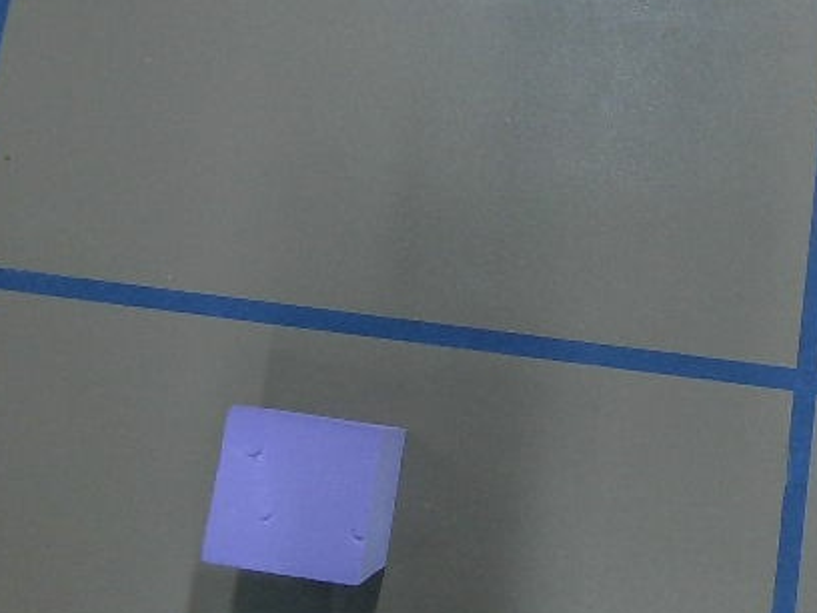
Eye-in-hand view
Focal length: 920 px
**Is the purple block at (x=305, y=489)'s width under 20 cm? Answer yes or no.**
Yes.

